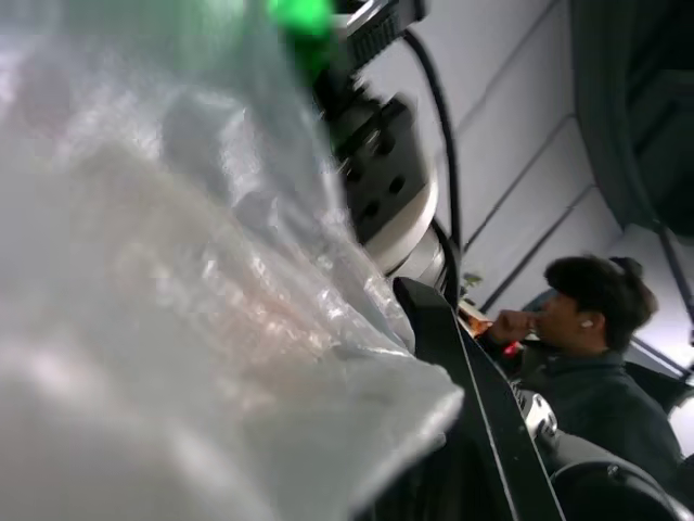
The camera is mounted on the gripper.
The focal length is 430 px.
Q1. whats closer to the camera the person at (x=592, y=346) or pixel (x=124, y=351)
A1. Pixel (x=124, y=351).

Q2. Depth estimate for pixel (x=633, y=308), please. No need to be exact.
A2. Approx. 36 in.

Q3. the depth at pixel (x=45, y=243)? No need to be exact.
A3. Approx. 3 in.

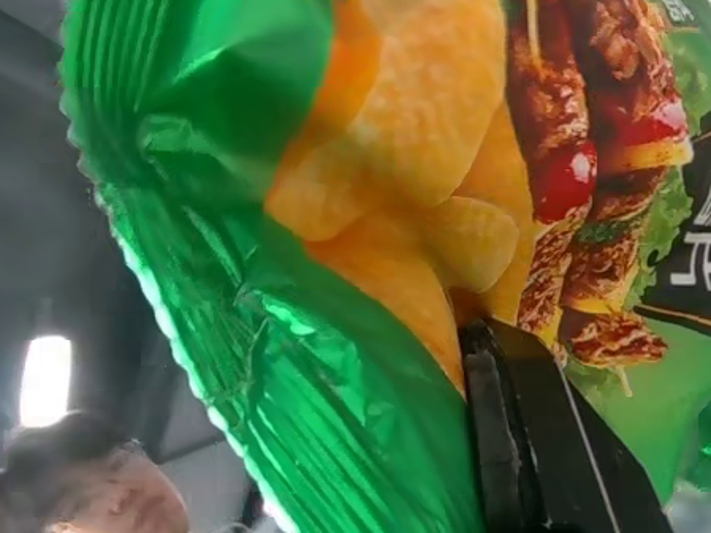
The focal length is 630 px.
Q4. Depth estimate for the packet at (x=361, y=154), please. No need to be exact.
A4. Approx. 3 in.

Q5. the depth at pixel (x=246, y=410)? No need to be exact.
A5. Approx. 3 in.

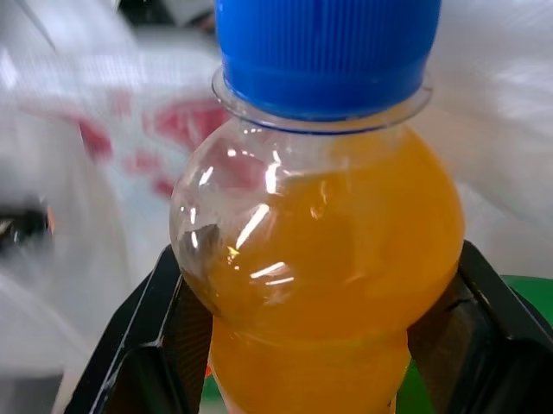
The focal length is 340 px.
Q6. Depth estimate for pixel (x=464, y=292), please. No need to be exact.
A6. Approx. 3 in.

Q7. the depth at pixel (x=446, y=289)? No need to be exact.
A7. Approx. 3 in.

